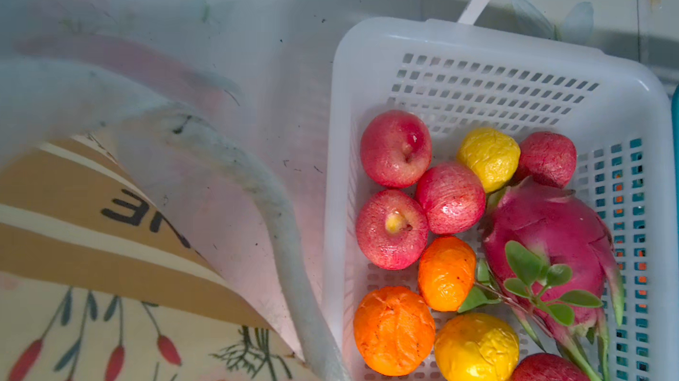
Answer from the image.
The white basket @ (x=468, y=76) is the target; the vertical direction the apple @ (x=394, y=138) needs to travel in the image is up.
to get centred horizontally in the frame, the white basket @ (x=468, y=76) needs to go left.
